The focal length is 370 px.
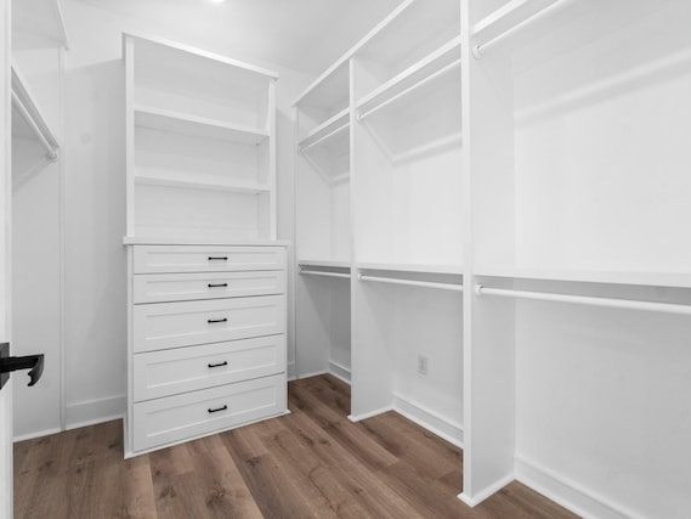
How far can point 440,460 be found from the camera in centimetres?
173

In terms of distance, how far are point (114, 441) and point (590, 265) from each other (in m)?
2.35

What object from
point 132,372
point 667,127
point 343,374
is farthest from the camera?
point 343,374

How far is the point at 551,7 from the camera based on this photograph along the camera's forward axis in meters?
1.22

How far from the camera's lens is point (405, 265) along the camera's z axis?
180 cm

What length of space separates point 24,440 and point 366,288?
1973 mm

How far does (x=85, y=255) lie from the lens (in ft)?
6.88

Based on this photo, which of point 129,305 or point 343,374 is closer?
point 129,305

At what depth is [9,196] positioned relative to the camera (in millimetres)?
621

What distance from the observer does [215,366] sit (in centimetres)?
195

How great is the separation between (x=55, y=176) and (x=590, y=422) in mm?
2774

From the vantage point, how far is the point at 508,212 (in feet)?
5.19

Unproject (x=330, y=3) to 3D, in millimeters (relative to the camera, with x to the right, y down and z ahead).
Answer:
(-85, -1470, 2110)

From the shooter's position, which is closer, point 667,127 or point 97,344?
point 667,127

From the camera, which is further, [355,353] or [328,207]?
[328,207]

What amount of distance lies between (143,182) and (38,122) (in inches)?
24.8

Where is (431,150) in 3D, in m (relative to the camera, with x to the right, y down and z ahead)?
(0.47, -0.60, 2.03)

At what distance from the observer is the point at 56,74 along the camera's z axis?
6.54 feet

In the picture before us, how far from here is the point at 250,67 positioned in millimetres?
2218

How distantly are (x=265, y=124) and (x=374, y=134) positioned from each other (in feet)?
2.43

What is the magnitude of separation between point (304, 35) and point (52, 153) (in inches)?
64.9

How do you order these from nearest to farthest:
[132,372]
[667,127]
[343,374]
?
[667,127] < [132,372] < [343,374]

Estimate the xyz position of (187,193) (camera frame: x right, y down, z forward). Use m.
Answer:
(-1.01, -0.42, 2.34)
